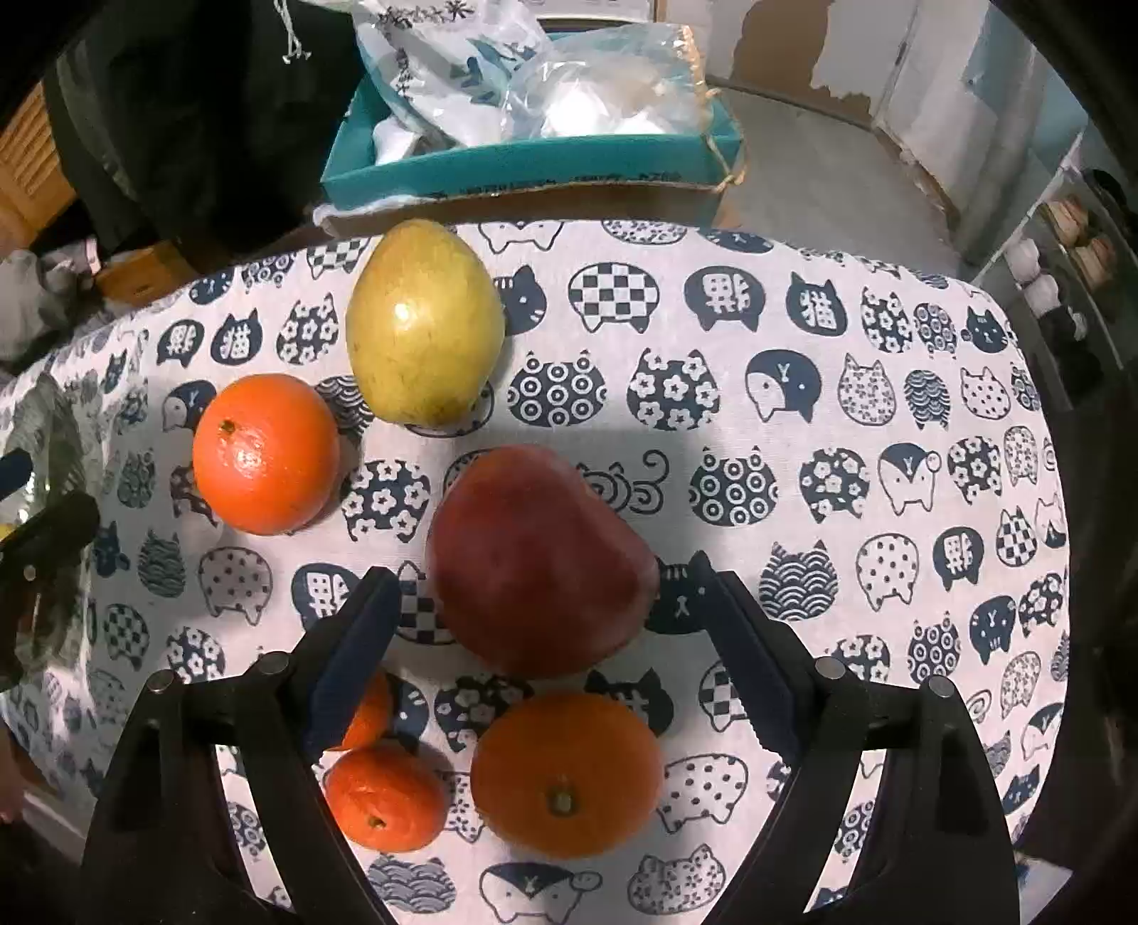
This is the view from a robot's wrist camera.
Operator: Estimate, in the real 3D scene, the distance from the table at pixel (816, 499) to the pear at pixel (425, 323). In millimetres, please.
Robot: Roughly 176 millimetres in a straight line.
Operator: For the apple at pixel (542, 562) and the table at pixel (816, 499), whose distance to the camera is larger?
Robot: The table, by depth.
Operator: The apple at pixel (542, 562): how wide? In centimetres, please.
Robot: I'd say 7 centimetres.
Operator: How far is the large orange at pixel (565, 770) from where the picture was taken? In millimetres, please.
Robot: About 102 millimetres.
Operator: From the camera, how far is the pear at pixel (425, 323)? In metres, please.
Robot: Depth: 0.14 metres.
